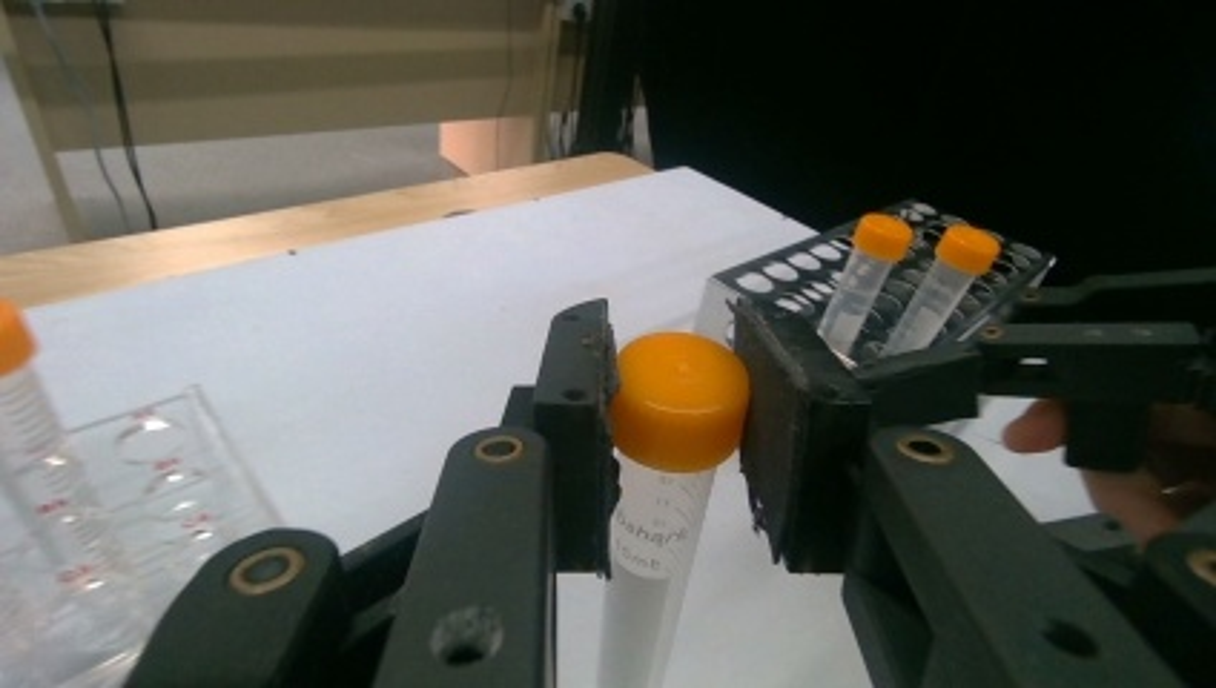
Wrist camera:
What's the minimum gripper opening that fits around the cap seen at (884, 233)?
About 2.1 centimeters.
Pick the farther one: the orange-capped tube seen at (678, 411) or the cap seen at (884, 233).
The cap.
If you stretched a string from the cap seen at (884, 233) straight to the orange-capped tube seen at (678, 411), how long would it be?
About 18.9 centimeters.
